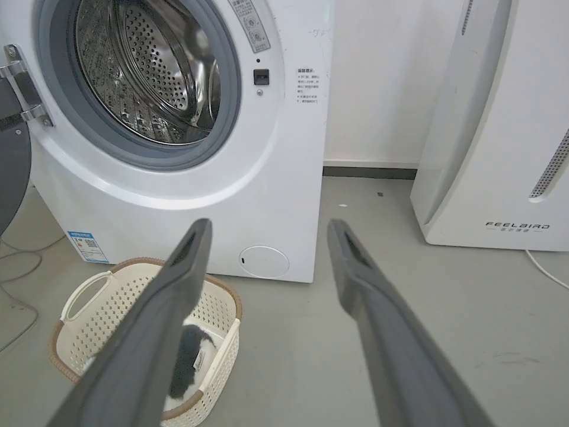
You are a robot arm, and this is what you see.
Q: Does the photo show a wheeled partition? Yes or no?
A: no
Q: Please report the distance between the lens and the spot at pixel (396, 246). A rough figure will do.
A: 82 centimeters
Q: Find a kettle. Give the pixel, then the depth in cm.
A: not in this picture
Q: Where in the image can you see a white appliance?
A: (525, 118)
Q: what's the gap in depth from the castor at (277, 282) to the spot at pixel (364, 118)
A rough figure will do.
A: not in this picture
